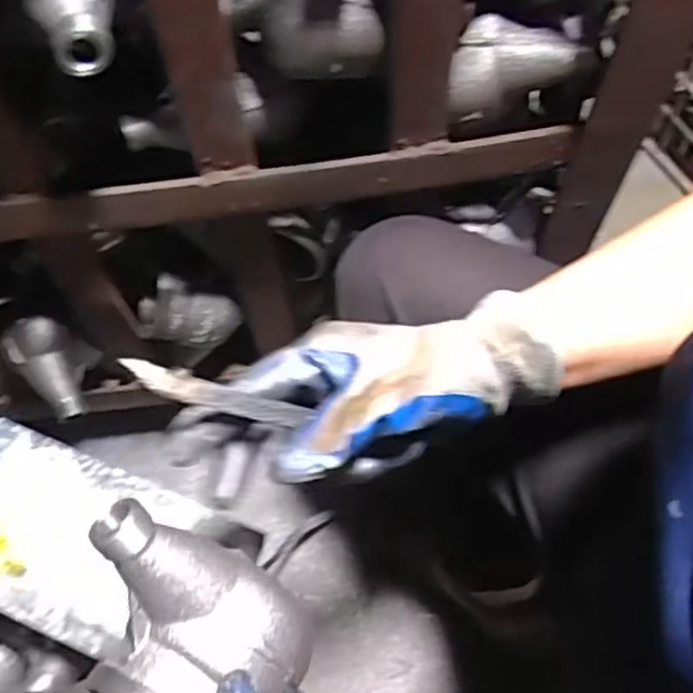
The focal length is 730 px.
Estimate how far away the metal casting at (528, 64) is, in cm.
48.9
